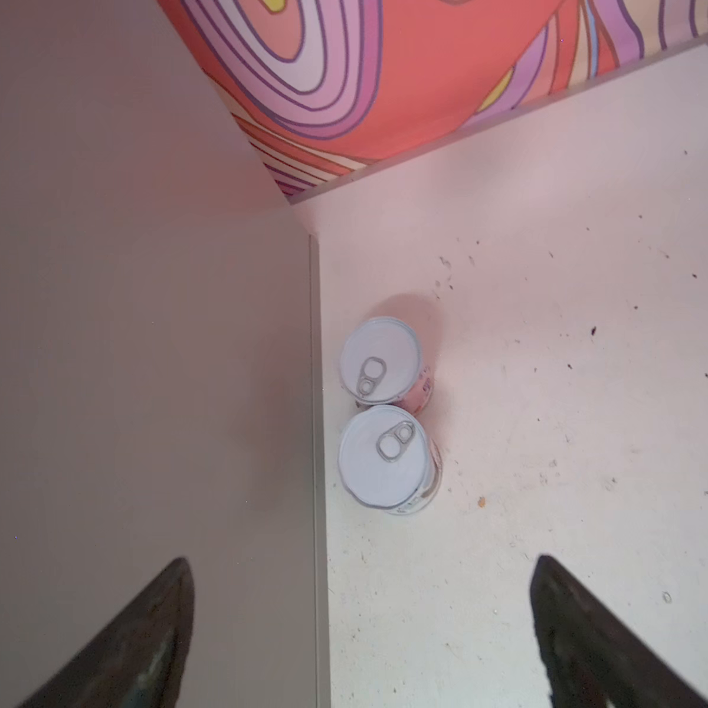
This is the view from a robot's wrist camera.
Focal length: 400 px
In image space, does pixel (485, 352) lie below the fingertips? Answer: no
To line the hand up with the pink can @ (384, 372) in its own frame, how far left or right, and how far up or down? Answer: right by 1.1 in; down by 3.0 in
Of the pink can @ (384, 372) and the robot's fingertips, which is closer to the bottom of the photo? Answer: the robot's fingertips
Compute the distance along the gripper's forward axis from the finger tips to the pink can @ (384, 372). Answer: 9.0 in
